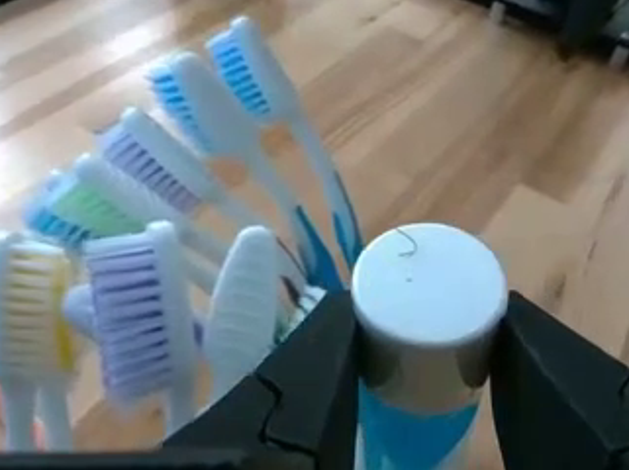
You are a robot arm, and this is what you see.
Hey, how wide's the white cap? about 0.8 in
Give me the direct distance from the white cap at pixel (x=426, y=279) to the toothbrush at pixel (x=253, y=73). about 3.9 in
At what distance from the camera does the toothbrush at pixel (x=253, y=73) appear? about 6.7 in
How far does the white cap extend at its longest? about 1.1 in
